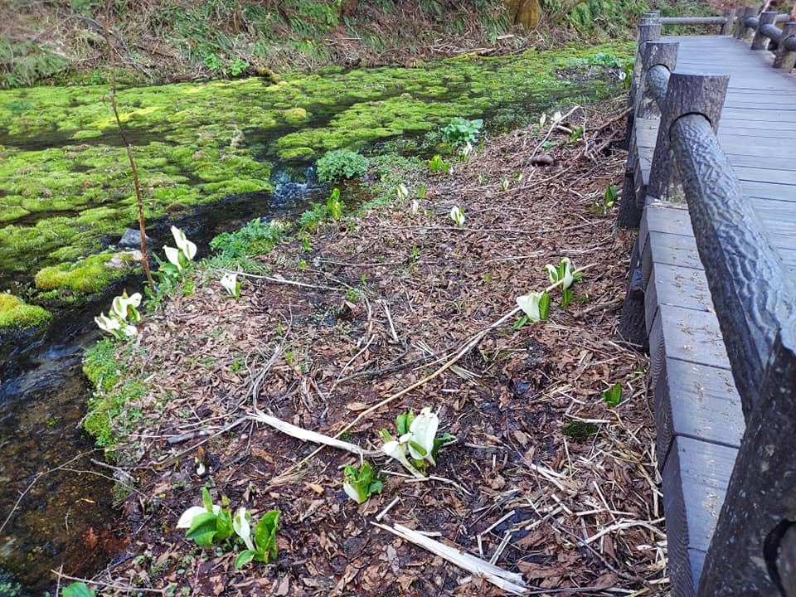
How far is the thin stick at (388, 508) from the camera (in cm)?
170.6
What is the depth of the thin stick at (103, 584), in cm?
160.7
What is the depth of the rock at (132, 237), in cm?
379.5
